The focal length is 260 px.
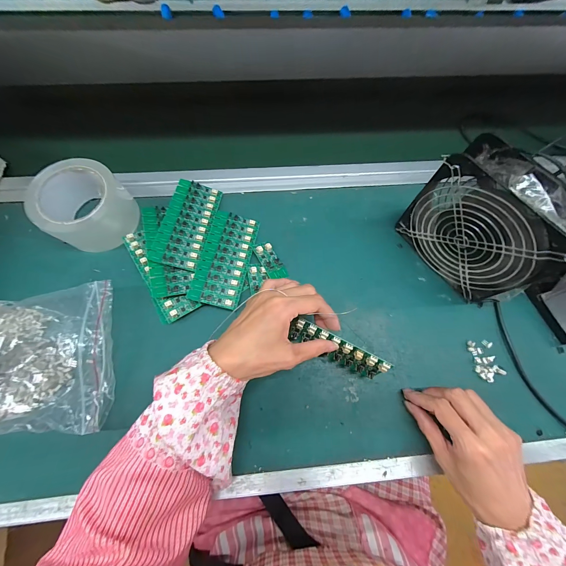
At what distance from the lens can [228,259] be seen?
0.355 m

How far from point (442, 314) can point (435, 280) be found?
48 mm

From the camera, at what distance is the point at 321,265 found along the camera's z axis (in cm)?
37.2

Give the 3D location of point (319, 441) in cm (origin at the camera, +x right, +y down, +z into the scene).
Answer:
(4.2, 17.9, 30.0)

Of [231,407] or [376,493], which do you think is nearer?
[231,407]

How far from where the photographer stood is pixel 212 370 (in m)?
0.227

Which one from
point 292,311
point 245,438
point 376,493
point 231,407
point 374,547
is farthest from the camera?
point 376,493

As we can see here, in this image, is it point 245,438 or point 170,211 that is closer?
point 245,438

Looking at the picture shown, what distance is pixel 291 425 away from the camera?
305mm

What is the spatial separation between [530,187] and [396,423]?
0.274 metres

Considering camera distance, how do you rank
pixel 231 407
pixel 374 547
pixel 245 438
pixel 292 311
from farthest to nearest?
pixel 374 547 > pixel 245 438 > pixel 231 407 > pixel 292 311

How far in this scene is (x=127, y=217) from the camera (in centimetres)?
37.0

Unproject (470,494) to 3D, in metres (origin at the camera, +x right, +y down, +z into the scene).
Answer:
(0.172, 0.193, 0.241)

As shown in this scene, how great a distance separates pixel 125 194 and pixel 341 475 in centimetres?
45.1

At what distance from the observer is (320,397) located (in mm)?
316

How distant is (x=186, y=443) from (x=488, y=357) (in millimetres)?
358

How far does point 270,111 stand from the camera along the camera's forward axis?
699 millimetres

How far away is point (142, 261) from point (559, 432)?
55.2 centimetres

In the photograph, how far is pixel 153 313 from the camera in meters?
0.346

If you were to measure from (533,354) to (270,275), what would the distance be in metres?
0.356

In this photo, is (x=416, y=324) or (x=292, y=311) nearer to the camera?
(x=292, y=311)

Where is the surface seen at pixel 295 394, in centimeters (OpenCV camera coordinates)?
(1.5, 13.2, 31.5)

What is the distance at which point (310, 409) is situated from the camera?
0.311 meters
